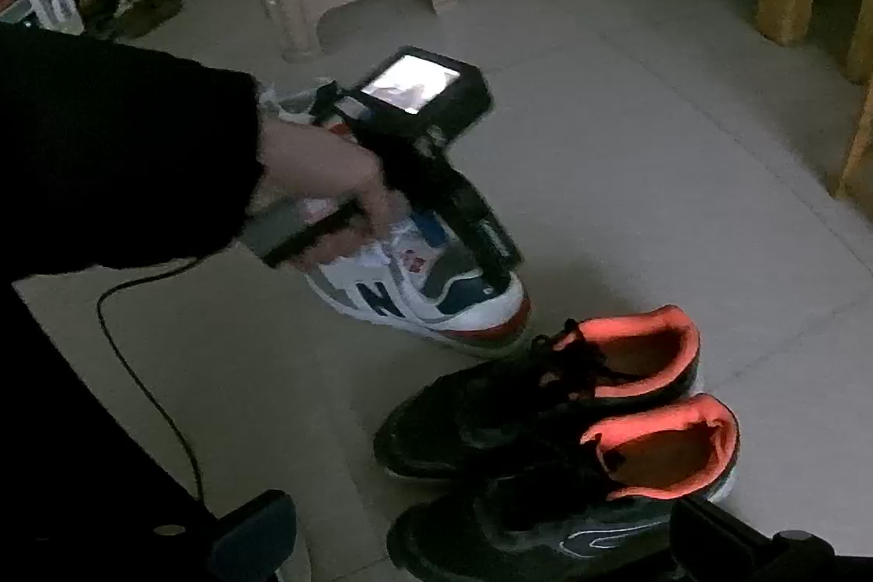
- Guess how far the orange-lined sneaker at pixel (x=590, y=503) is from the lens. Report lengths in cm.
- 41.1 centimetres.
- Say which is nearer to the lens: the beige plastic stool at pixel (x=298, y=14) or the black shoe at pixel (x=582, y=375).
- The black shoe.
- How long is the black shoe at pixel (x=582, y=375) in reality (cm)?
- 29.4 centimetres.
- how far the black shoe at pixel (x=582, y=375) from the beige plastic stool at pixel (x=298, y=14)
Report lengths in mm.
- 875 millimetres.
